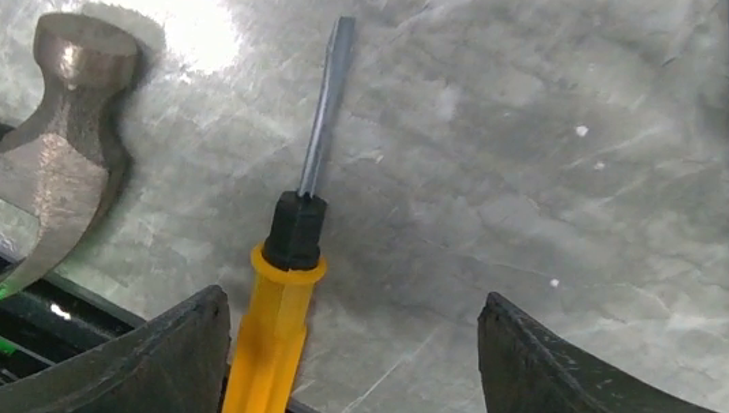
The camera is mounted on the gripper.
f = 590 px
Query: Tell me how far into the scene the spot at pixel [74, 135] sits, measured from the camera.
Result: Approx. 135 millimeters
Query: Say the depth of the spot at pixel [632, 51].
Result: Approx. 136 millimeters
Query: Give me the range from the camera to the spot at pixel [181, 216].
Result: Approx. 159 millimeters
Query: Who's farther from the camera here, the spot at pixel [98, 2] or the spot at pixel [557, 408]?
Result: The spot at pixel [98, 2]
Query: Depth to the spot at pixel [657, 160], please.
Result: Approx. 147 millimeters
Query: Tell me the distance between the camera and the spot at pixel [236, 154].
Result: Approx. 151 millimeters
